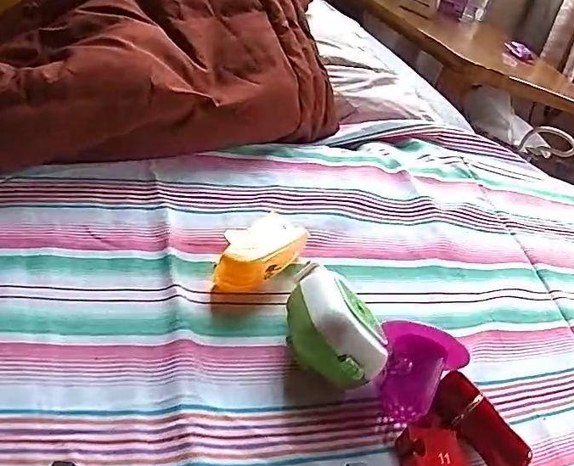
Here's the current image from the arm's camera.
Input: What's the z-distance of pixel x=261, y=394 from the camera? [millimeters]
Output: From the look of it, pixel x=261, y=394 is 258 millimetres from the camera.
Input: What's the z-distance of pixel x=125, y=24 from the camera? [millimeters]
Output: From the look of it, pixel x=125, y=24 is 399 millimetres from the camera.
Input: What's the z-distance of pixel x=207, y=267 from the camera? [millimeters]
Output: From the look of it, pixel x=207, y=267 is 316 millimetres from the camera.
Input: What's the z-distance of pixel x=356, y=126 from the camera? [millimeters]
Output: From the look of it, pixel x=356, y=126 is 540 millimetres from the camera.
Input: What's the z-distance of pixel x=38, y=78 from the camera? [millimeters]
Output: From the look of it, pixel x=38, y=78 is 320 millimetres from the camera.
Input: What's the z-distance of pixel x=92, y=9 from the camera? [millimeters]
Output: From the look of it, pixel x=92, y=9 is 431 millimetres from the camera.
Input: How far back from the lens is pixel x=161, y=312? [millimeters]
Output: The estimated depth of pixel x=161, y=312 from the camera is 277 millimetres.
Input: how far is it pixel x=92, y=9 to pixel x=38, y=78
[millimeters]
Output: The segment joining pixel x=92, y=9 and pixel x=38, y=78 has a length of 151 millimetres.
